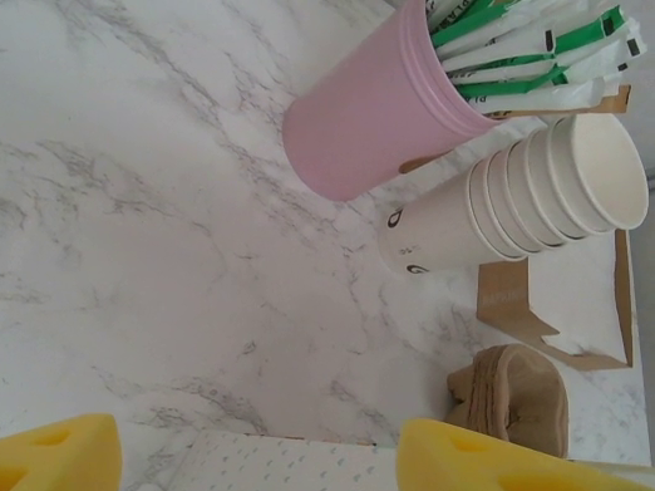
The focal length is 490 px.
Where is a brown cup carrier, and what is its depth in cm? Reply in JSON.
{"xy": [506, 372], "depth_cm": 41.4}
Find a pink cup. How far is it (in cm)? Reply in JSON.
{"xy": [387, 109], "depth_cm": 34.1}
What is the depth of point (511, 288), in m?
0.50
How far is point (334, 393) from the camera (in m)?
0.40
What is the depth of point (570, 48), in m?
0.29
